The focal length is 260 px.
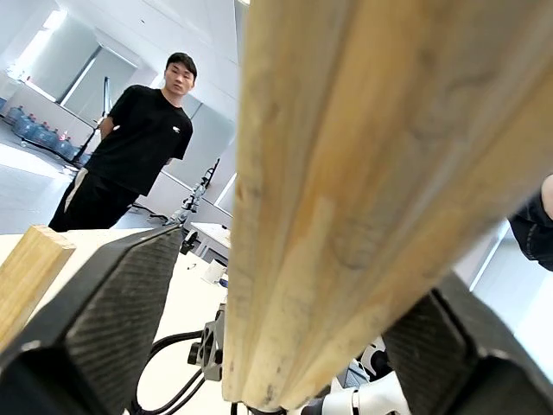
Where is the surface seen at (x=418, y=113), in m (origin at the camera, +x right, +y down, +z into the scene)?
(0.025, -0.019, 0.046)

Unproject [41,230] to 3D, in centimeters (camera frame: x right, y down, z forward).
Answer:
(-19.6, 0.8, 21.8)

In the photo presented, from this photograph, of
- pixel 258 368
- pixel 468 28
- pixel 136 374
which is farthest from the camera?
pixel 258 368

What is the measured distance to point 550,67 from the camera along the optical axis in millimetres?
41

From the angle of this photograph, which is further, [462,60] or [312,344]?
[312,344]

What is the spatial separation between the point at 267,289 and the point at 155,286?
0.03 metres

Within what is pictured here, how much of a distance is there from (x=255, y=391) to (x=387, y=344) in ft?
0.19

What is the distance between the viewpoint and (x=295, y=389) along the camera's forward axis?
0.10 meters

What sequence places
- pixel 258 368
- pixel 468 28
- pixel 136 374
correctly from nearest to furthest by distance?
pixel 468 28
pixel 136 374
pixel 258 368

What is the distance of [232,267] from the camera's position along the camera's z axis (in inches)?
2.87

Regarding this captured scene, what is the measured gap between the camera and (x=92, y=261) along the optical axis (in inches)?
2.49

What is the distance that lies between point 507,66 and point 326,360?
82 mm

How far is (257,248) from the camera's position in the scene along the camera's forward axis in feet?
0.21

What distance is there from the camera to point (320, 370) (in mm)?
85

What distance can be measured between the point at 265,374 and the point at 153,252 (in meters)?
0.06

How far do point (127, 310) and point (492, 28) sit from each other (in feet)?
0.29

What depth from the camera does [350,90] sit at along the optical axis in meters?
0.05

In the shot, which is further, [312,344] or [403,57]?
[312,344]

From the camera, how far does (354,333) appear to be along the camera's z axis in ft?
0.24

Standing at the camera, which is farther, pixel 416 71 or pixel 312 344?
pixel 312 344

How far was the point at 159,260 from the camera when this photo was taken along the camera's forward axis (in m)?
0.08

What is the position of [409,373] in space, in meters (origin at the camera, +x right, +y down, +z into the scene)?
(0.032, 0.036, 0.062)

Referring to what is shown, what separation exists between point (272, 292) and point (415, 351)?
36mm
